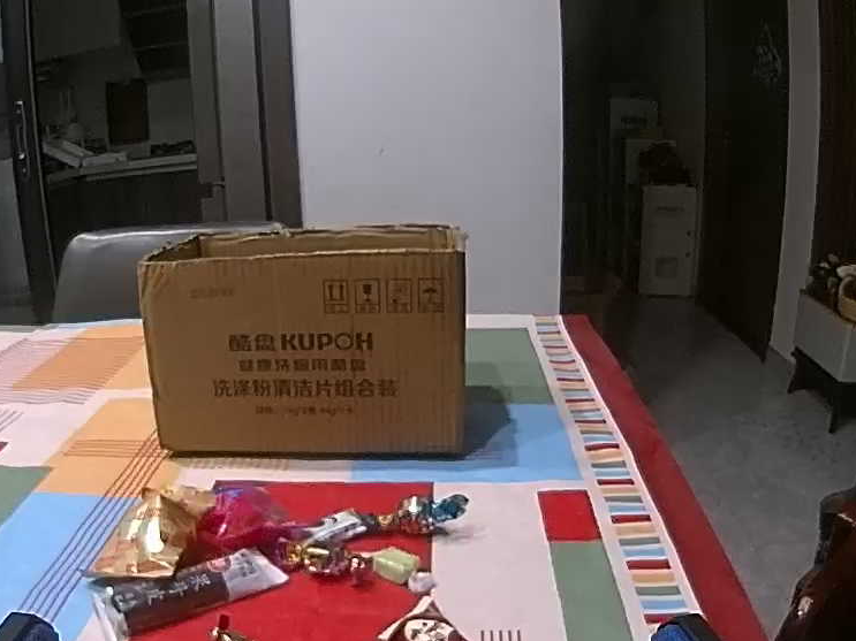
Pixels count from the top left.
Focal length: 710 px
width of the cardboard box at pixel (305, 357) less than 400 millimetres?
yes
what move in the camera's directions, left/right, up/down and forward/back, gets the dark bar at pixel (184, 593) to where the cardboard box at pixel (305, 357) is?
right: 58 millimetres, up: 136 millimetres, forward: 129 millimetres
